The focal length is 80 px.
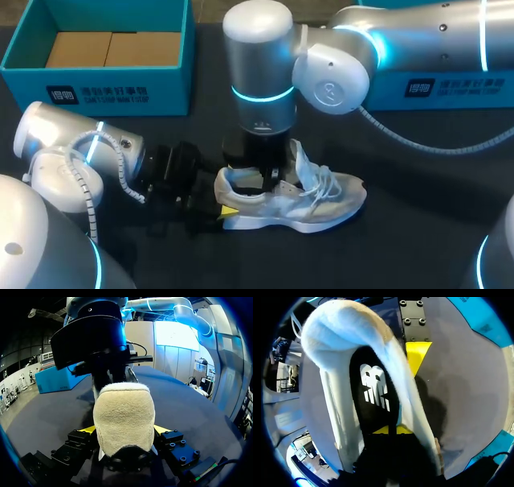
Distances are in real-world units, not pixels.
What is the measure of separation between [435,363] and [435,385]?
0.121ft

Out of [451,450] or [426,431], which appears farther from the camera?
[451,450]

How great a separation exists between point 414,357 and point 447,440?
0.173 metres

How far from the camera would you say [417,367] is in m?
0.065

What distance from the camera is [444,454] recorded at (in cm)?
13.0

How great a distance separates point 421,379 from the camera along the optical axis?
0.404ft

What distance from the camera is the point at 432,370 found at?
0.392 feet

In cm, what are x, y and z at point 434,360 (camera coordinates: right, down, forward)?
(6.8, -5.5, 11.7)

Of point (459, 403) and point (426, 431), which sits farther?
point (459, 403)

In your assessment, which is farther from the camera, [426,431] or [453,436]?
[453,436]

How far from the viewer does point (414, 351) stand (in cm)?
5.7

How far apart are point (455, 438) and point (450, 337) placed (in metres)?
0.211

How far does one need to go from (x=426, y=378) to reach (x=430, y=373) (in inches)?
0.49

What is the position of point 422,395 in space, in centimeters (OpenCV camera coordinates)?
(4.6, 0.2, 12.5)

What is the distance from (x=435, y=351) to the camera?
115 millimetres

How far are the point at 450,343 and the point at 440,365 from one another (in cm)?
5.8

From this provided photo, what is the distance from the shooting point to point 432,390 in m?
0.122

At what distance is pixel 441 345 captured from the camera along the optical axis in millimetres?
112

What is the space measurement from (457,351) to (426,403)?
0.121m

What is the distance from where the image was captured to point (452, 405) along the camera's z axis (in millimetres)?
120

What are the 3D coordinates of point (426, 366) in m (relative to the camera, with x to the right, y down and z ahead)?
(0.052, -0.044, 0.120)
